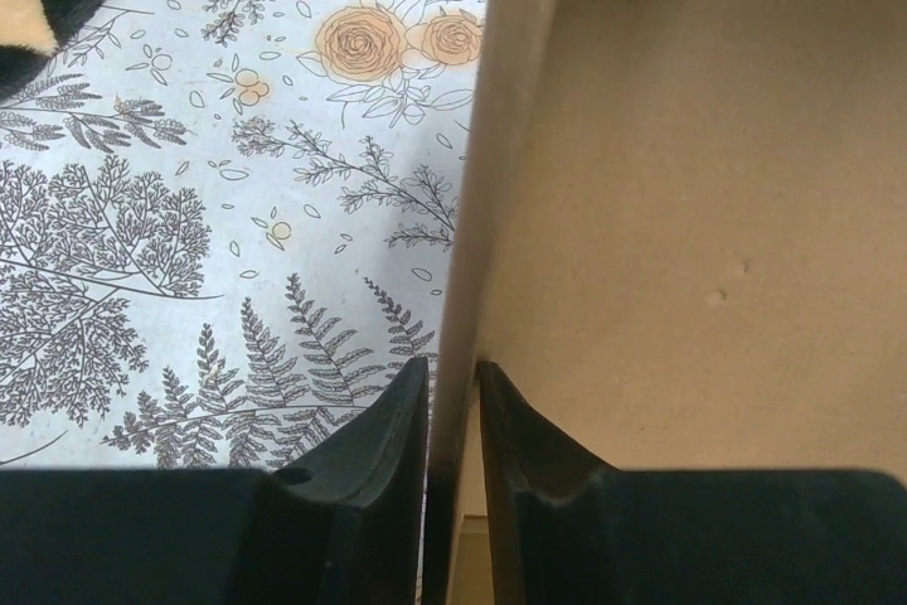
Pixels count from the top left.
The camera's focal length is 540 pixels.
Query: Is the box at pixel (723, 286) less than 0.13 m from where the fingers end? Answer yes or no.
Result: Yes
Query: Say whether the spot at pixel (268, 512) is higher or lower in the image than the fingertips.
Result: Lower
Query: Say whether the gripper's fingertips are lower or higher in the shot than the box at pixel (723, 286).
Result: Lower
